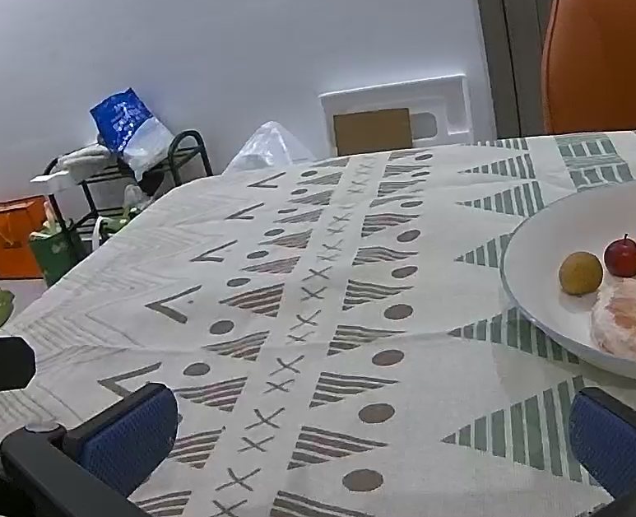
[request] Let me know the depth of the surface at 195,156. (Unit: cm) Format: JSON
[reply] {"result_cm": 209.5}
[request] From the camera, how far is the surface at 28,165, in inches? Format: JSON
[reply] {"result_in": 93.5}
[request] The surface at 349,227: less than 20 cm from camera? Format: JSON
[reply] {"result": false}
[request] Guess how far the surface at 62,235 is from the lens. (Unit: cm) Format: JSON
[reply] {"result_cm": 224.3}
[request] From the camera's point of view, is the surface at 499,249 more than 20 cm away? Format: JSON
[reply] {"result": true}
